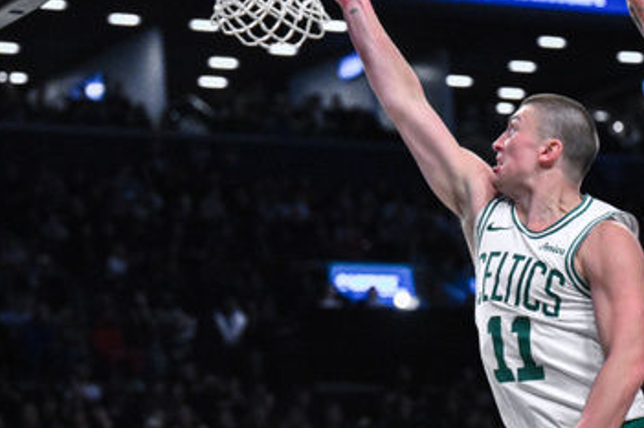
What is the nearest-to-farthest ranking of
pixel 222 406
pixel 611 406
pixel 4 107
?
pixel 611 406 → pixel 222 406 → pixel 4 107

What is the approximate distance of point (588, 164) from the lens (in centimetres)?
488

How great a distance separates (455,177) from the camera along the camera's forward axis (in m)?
5.14

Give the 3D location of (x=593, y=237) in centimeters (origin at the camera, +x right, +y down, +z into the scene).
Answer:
(75, 7, 467)

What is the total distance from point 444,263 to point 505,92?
8968 millimetres

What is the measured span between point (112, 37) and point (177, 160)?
12.3 feet

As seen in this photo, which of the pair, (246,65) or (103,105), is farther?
(246,65)

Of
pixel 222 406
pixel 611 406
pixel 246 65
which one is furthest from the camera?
pixel 246 65

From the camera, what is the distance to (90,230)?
2209cm

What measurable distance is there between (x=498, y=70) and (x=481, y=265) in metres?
27.0

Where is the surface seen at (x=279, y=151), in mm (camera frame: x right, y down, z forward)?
(-665, -988, 27009)

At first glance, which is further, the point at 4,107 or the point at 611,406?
the point at 4,107

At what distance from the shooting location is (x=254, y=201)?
944 inches

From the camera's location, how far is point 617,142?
29.6m

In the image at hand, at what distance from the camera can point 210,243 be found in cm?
2260

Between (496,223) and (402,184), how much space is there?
22.9 meters

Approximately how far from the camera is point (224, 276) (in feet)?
71.6

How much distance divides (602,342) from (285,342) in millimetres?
16485

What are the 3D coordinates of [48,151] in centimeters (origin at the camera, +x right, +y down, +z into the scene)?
(-400, -92, 2531)

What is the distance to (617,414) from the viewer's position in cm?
444

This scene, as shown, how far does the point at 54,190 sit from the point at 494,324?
725 inches

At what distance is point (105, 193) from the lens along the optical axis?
23.0 meters

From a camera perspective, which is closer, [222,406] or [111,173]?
[222,406]
